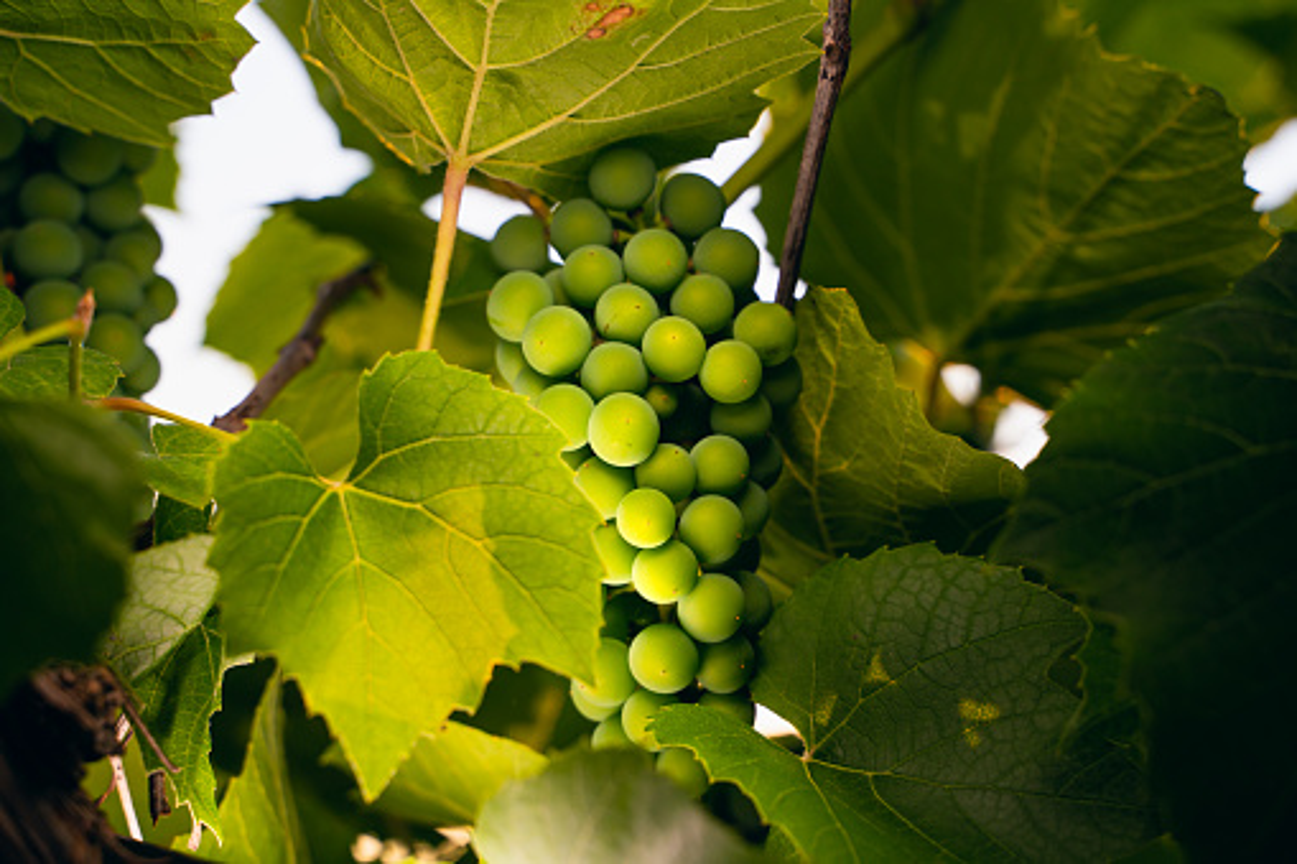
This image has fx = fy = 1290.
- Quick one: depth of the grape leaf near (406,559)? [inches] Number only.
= 10.5
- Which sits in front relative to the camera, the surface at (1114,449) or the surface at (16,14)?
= surface at (1114,449)
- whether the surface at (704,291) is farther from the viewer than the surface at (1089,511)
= yes
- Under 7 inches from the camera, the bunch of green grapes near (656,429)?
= no
